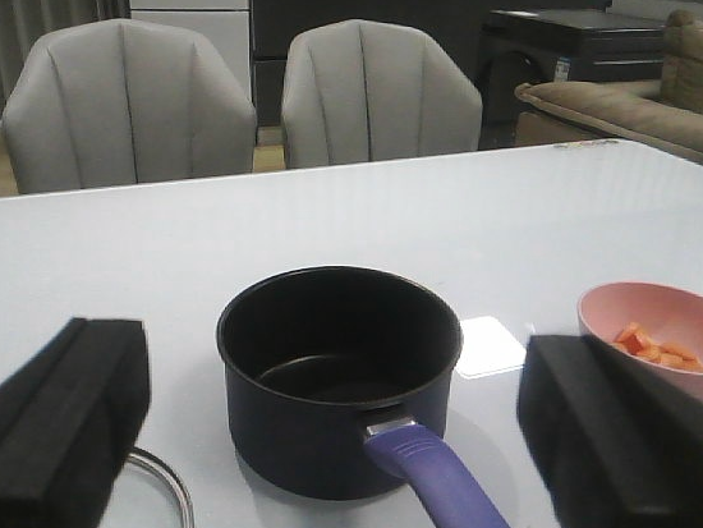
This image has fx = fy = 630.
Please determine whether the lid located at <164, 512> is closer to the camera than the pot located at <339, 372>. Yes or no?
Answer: yes
